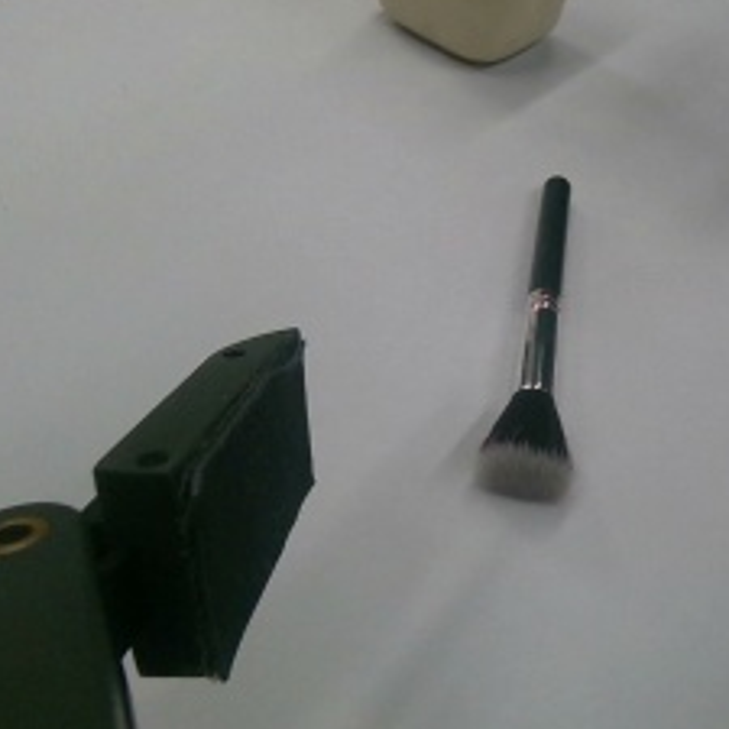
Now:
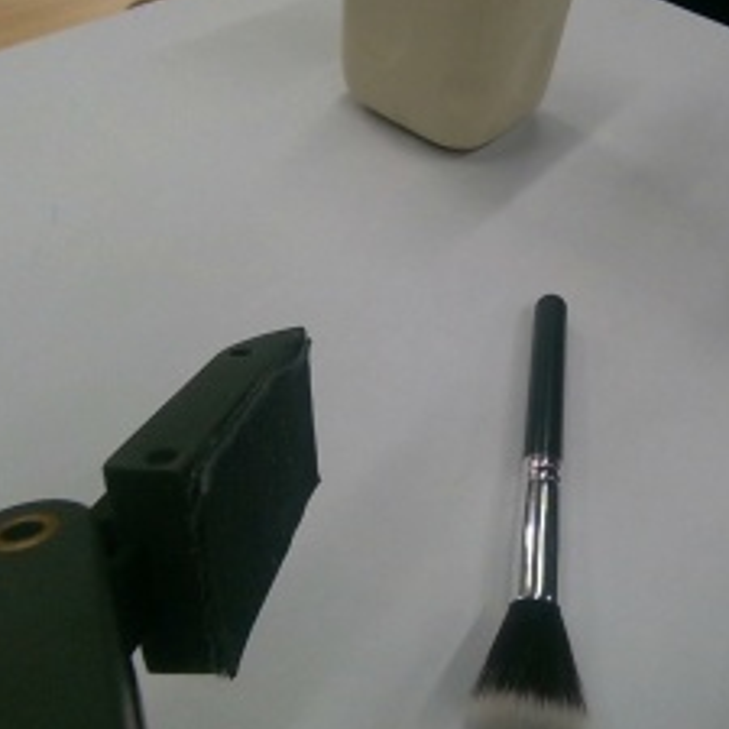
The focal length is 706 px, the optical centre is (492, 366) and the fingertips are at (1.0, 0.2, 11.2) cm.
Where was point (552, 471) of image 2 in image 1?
[553, 303]
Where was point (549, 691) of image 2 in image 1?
[541, 443]
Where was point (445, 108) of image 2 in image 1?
[468, 20]
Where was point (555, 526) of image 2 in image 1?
[553, 343]
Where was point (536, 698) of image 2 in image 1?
[530, 447]
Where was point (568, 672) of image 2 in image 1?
[559, 437]
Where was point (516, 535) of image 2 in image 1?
[520, 351]
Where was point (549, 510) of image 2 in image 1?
[548, 329]
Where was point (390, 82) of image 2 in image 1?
[421, 1]
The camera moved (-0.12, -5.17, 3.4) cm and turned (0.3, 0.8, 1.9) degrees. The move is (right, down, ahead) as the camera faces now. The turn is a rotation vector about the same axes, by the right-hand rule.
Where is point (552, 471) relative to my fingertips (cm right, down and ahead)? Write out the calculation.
Match in image 1: (553, 303)
Lens distortion: small
With the camera's turn undone = (553, 303) rotated by (-0.3, -0.8, -1.9) degrees = (541, 305)
Shift in y = 305 − 471 = -166 px
Pixels from centre = 305 − 366 = -61 px
Depth = (focal length × move down − pixels from centre × move ahead) ÷ shift = (706 × (-5.17) − (-61) × 3.4) ÷ (-166) = (-3650.02 − (-207.4)) ÷ (-166) = -3442.62 ÷ (-166) = 20.7 cm
Right of the camera = (x − centre x) × depth ÷ focal length = (552 − 492) × 20.7 ÷ 706 = 1.8 cm
Down from the camera = (y − centre y) × depth ÷ focal length = (471 − 366) × 20.7 ÷ 706 = 3.1 cm
Offset = (right, down, depth) − fingertips = (1.8, 3.1, 20.7) − (1.0, 0.2, 11.2) = (0.8, 2.9, 9.5) cm
Between the fingers? no
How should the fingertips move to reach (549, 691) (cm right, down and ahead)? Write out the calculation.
Match in image 1: (541, 443)
Lens distortion: small
With the camera's turn undone = (541, 443) rotated by (-0.3, -0.8, -1.9) degrees = (534, 445)
Shift in y = 445 − 691 = -246 px
Pixels from centre = 445 − 366 = 79 px
Depth = (focal length × move down − pixels from centre × move ahead) ÷ shift = (706 × (-5.17) − 79 × 3.4) ÷ (-246) = (-3650.02 − 268.6) ÷ (-246) = -3918.62 ÷ (-246) = 15.9 cm
Right of the camera = (x − centre x) × depth ÷ focal length = (549 − 492) × 15.9 ÷ 706 = 1.3 cm
Down from the camera = (y − centre y) × depth ÷ focal length = (691 − 366) × 15.9 ÷ 706 = 7.3 cm
Offset = (right, down, depth) − fingertips = (1.3, 7.3, 15.9) − (1.0, 0.2, 11.2) = (0.3, 7.1, 4.7) cm
Between the fingers? no
